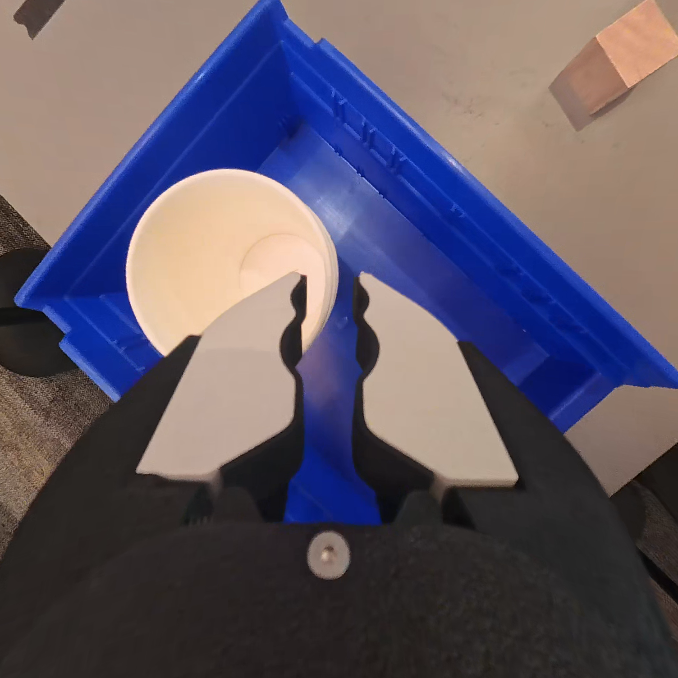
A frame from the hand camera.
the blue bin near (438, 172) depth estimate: 7 in
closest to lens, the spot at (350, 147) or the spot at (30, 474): the spot at (350, 147)
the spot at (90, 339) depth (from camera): 8 in
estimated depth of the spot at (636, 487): 42 in
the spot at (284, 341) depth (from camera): 4 in
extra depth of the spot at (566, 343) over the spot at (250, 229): 3 in
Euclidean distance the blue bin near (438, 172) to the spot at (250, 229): 4 in
